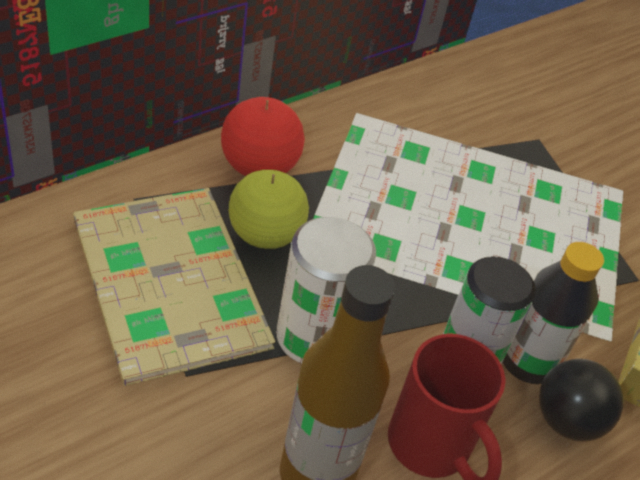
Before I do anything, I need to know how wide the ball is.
2.6 inches
